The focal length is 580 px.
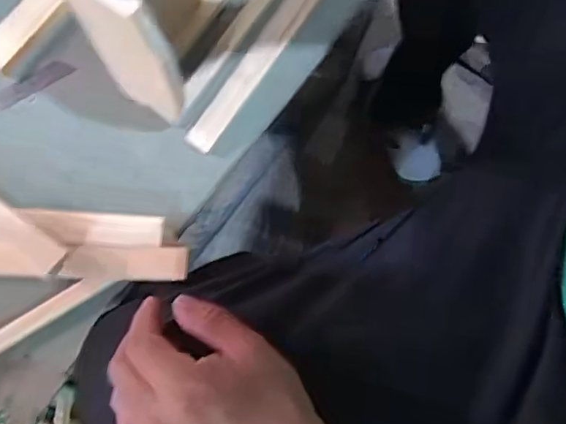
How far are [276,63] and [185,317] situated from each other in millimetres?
247

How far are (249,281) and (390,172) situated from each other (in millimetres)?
616

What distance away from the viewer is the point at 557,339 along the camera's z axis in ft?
1.348

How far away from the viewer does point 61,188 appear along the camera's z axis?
1.555 ft

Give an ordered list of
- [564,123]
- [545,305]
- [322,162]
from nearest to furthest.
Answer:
[545,305]
[564,123]
[322,162]

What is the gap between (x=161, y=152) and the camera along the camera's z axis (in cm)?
48.8

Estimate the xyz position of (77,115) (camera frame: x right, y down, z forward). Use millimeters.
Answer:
(-178, -84, 486)

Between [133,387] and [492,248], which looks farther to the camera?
[492,248]

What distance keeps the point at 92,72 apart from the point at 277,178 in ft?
1.586

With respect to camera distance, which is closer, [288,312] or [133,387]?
[133,387]

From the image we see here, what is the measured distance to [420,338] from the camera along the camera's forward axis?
0.422 meters

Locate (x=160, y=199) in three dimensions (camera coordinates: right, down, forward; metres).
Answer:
(-0.104, -0.011, 0.481)

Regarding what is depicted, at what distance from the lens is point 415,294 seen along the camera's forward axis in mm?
438

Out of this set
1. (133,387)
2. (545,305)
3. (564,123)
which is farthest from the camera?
(564,123)

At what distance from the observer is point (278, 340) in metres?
0.419

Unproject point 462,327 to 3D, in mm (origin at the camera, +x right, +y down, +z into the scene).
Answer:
(126, 81, 423)

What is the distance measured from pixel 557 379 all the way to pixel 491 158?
0.172 m

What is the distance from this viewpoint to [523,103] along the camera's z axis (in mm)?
485

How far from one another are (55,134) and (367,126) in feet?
2.013

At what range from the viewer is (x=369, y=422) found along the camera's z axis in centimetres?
39.8

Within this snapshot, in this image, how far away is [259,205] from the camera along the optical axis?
0.941 metres

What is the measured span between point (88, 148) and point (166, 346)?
216mm

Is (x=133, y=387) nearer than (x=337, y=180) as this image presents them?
Yes
